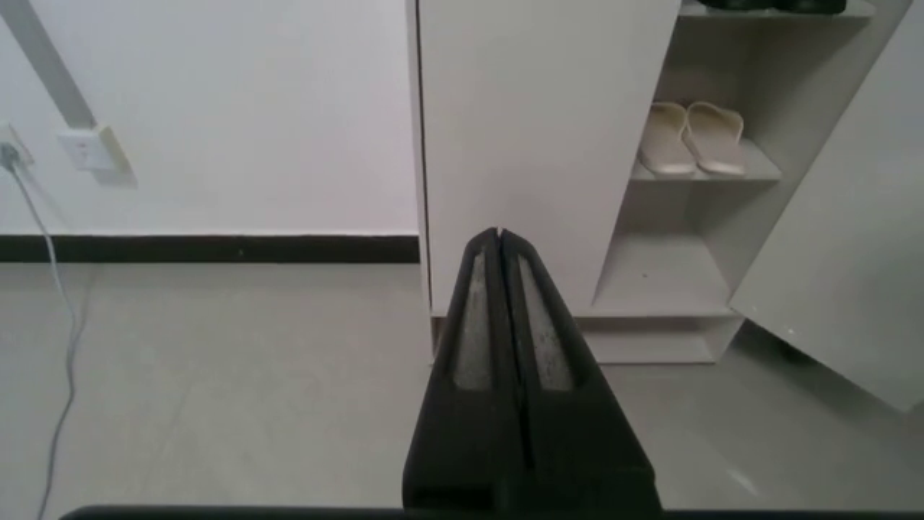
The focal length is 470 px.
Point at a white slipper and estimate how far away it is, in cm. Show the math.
Pixel: (713, 129)
Endpoints: (683, 138), (739, 138)
Size in the image = 739 - 683 = 56 px
Actual size ≈ 9.2 cm
Depth = focal length × actual size / size in the image = 470 × 9.2 / 56 = 77.2 cm
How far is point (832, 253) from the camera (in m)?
0.666
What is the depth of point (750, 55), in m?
0.793
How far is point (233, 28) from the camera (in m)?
0.765
